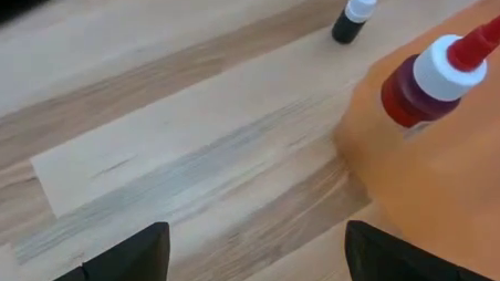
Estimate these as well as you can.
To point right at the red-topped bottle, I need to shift 9 centimeters to the right and 4 centimeters up.
